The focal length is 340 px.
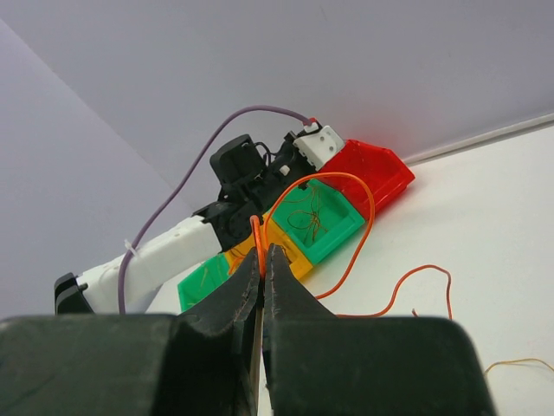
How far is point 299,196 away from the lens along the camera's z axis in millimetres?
719

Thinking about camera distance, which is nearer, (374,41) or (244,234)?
(244,234)

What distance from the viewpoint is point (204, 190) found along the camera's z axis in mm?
1012

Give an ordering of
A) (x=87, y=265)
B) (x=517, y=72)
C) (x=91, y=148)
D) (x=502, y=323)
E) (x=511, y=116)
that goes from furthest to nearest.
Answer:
(x=91, y=148) > (x=87, y=265) > (x=511, y=116) > (x=517, y=72) > (x=502, y=323)

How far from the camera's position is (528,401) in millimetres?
318

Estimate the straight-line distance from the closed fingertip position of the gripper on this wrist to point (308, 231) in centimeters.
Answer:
54.9

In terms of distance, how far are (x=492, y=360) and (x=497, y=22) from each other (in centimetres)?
47.1

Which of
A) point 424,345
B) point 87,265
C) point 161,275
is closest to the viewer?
point 424,345

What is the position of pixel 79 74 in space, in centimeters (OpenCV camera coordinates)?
(-49.5, -33.9, 83.9)

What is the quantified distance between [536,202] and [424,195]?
166mm

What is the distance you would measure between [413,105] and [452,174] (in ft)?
0.49

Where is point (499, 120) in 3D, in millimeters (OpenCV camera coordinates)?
(390, -159, 599)

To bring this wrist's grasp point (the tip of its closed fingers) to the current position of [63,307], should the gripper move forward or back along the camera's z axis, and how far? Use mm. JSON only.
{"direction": "forward", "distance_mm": 214}

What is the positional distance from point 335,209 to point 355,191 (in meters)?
0.07

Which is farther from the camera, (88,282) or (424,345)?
(88,282)

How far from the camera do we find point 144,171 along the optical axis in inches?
38.76

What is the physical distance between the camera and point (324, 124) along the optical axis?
72.1cm

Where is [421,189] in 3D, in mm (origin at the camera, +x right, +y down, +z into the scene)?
(255, -38, 609)

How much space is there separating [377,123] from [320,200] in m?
0.19

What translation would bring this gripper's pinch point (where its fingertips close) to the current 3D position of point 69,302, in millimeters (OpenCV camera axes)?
(-222, 80, 218)

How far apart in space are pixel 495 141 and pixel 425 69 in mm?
179

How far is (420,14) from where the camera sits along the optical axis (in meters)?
0.53

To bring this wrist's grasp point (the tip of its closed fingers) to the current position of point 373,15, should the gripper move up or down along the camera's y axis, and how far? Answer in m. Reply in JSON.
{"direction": "up", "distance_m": 0.334}

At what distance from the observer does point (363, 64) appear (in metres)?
0.61

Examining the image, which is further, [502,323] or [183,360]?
[502,323]

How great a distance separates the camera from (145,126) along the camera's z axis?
896 mm

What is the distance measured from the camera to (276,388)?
0.098 feet
